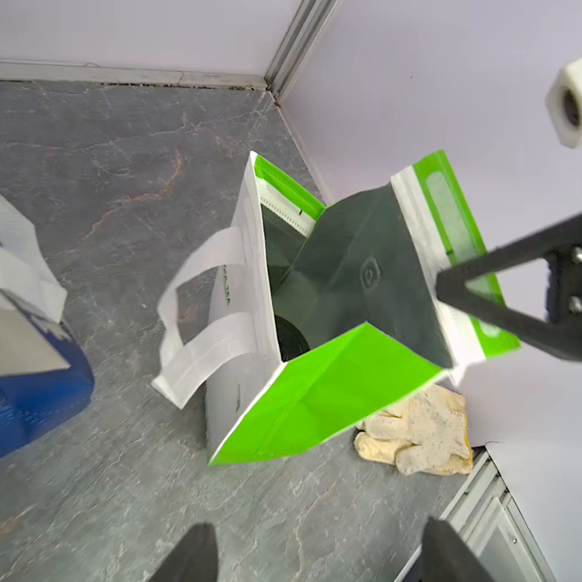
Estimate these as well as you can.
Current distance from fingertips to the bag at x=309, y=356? Approx. 0.104 m
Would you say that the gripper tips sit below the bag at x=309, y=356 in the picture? Yes
